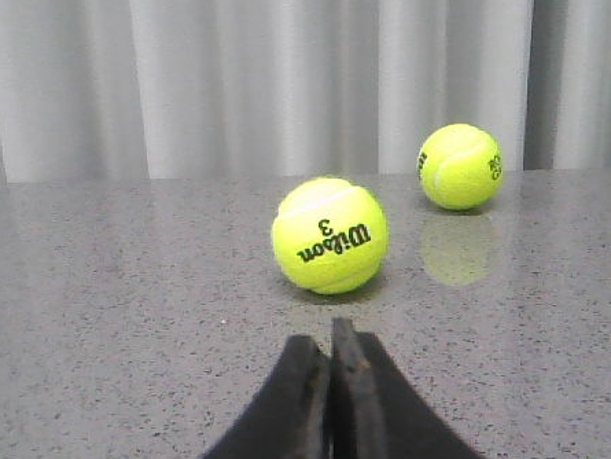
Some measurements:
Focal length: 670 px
point (413, 371) depth estimate ... 32 cm
point (308, 294) depth value ... 41 cm
point (223, 80) depth from viewpoint ... 67 cm
